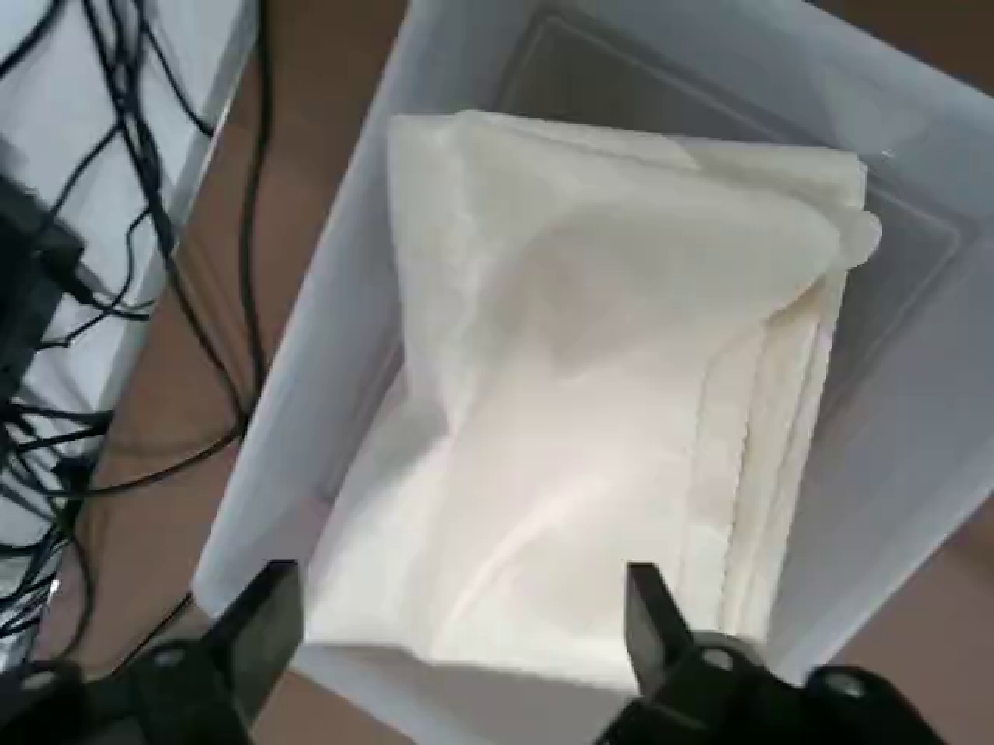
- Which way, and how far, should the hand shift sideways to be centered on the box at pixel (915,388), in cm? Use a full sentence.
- The horizontal offset in the image from the tool tip to the box at pixel (915,388) is 17.9 centimetres right.
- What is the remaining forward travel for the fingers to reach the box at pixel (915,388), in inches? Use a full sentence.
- Looking down the gripper's axis, the fingertips are behind the box at pixel (915,388) by 3.9 inches.
